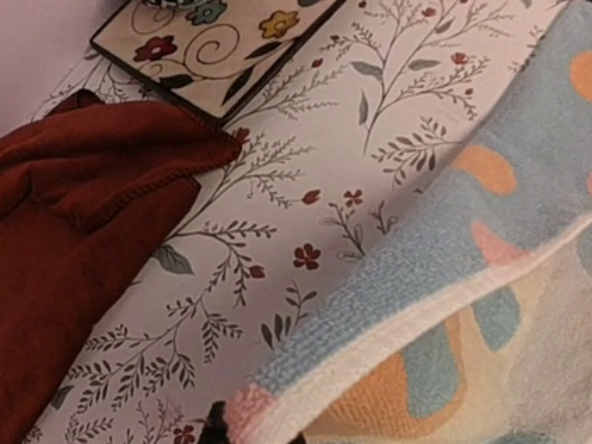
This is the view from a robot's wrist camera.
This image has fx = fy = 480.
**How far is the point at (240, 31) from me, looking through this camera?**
36.3 cm

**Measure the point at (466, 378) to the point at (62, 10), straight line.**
44.3 cm

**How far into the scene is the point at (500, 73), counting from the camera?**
29.3 cm

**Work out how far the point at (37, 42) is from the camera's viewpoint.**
38.0 cm

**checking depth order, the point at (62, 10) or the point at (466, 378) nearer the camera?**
the point at (466, 378)

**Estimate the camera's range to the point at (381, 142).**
29.8 cm

